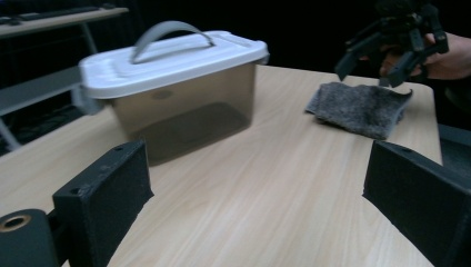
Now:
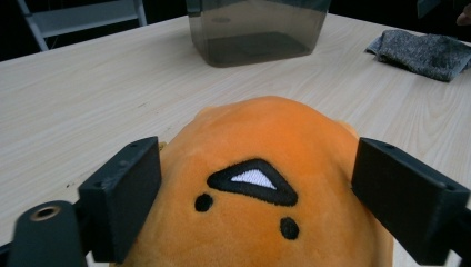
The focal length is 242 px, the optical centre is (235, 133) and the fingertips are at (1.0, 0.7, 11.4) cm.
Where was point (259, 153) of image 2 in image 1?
out of view
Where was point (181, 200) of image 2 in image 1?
out of view
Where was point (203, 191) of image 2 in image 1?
out of view
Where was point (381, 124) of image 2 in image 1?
[320, 218]
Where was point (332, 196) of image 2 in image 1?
out of view
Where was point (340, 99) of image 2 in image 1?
[278, 189]
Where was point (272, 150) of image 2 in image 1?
out of view
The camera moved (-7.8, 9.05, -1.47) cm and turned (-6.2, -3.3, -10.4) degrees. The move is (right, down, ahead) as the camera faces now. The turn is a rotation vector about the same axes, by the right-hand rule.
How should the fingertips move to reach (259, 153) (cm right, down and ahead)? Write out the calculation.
Match in image 1: out of view, so can't triangulate
Depth ≈ 8.9 cm
Right of the camera = (x - centre x) × depth / focal length = (259 - 235) × 8.9 / 242 = 0.9 cm
Down from the camera = (y - centre y) × depth / focal length = (153 - 133) × 8.9 / 242 = 0.7 cm
Offset = (right, down, depth) - fingertips = (0.9, 0.7, 8.9) - (1.0, 0.7, 11.4) = (-0.1, 0.0, -2.5) cm
Between the fingers? yes
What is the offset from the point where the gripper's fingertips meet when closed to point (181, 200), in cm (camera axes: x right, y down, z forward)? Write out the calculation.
Match in image 1: out of view, so can't triangulate
Depth ≈ 8.2 cm
Right of the camera = (x - centre x) × depth / focal length = (181 - 235) × 8.2 / 242 = -1.8 cm
Down from the camera = (y - centre y) × depth / focal length = (200 - 133) × 8.2 / 242 = 2.3 cm
Offset = (right, down, depth) - fingertips = (-1.8, 2.3, 8.2) - (1.0, 0.7, 11.4) = (-2.8, 1.6, -3.2) cm
Between the fingers? maybe
